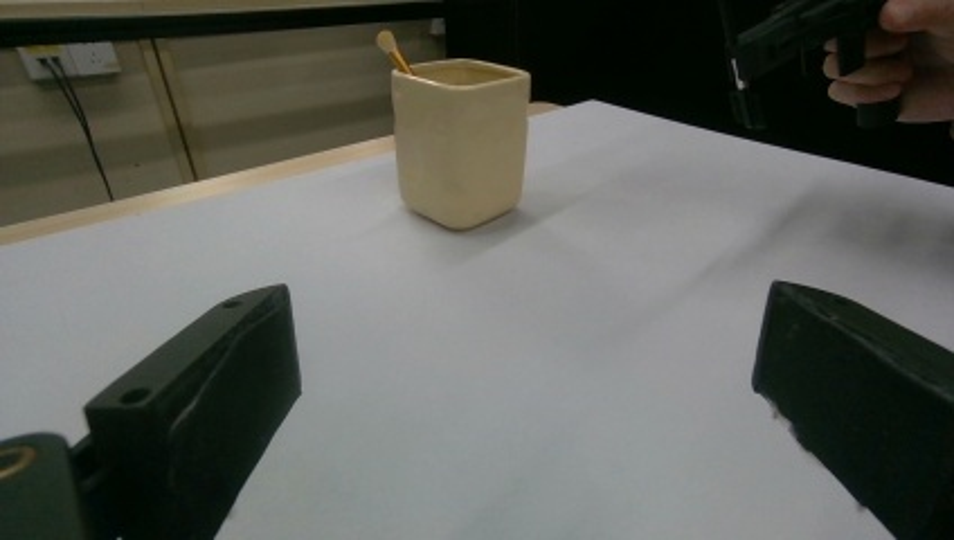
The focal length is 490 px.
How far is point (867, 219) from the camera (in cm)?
41.8
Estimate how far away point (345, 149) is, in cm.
58.7
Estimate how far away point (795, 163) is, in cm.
52.8
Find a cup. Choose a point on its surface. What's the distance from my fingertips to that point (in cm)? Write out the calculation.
Where the fingertips would meet: pixel (519, 302), depth ≈ 11.4 cm
Cup: pixel (462, 140), depth ≈ 33.4 cm
Forward = object depth − fingertip depth = 33.4 − 11.4 = 22.0 cm
Right of the fingertips ≈ -2.0 cm
Down from the fingertips ≈ -9.6 cm
Straight-line distance = √(forward² + right² + down²) = √(22.0² + (-2.0)² + (-9.6)²) = 24.1 cm
